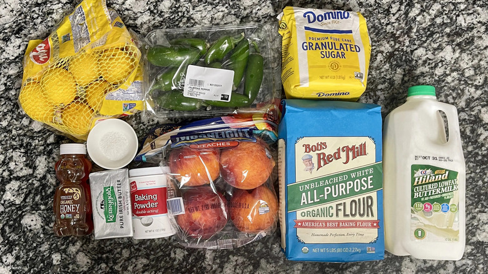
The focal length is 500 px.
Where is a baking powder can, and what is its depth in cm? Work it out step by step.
Location: (149, 202)
Opposite edges: (147, 167), (152, 238)
Size in the image = sqrt((152 - 147)^2 + (238 - 167)^2) = 71 px
Physical size ≈ 10.4 cm
Depth = focal length * physical size / size in the image = 500 * 10.4 / 71 = 73.2 cm
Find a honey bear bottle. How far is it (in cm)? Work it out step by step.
Location: (72, 192)
Opposite edges: (72, 144), (72, 235)
Size in the image = 235 - 144 = 91 px
Physical size ≈ 13.7 cm
Depth = focal length * physical size / size in the image = 500 * 13.7 / 91 = 75.3 cm
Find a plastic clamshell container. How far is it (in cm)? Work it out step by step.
Location: (210, 38)
Opposite edges: (145, 73), (279, 63)
Size in the image = sqrt((279 - 145)^2 + (73 - 63)^2) = 134 px
Physical size ≈ 20.5 cm
Depth = focal length * physical size / size in the image = 500 * 20.5 / 134 = 76.5 cm
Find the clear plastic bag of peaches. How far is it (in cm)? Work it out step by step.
Location: (221, 180)
Opposite edges: (220, 248), (221, 117)
Size in the image = sqrt((221 - 220)^2 + (248 - 117)^2) = 131 px
Physical size ≈ 19.0 cm
Depth = focal length * physical size / size in the image = 500 * 19.0 / 131 = 72.5 cm
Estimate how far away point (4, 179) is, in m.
0.773
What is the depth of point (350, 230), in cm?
74.0
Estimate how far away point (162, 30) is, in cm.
76.7
